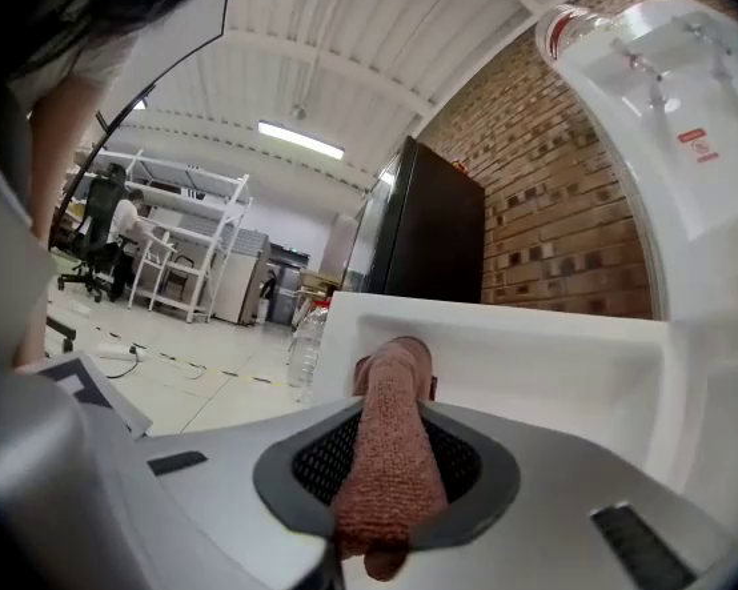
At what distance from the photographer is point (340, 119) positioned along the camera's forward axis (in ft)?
7.207

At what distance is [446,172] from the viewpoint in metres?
0.640

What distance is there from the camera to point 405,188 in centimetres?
56.1

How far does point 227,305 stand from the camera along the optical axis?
3.230 m

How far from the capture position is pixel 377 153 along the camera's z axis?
2653mm

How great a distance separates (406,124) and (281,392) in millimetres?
3048

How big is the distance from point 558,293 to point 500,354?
500 millimetres

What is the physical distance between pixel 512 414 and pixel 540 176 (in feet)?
2.632

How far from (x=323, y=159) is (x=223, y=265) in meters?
2.361

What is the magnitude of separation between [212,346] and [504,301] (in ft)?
6.212

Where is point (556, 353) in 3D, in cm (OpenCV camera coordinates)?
(13.0, 4.3, 10.4)

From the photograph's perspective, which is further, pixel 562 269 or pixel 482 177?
pixel 482 177

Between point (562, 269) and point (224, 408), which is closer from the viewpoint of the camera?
point (562, 269)

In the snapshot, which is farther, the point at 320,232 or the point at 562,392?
the point at 320,232

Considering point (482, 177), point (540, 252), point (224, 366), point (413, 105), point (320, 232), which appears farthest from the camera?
point (320, 232)

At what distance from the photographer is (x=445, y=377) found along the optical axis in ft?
0.504

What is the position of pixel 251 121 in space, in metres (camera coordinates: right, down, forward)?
(-1.912, -2.666, 2.334)

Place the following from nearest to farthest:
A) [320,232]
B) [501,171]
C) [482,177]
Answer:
[501,171] → [482,177] → [320,232]

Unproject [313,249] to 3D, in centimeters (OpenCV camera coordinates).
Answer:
(-119.4, -96.5, 421.7)

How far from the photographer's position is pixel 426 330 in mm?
142

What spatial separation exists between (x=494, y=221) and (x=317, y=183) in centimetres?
369.4

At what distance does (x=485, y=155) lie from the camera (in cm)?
79.0

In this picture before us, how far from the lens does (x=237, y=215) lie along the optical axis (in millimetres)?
2778
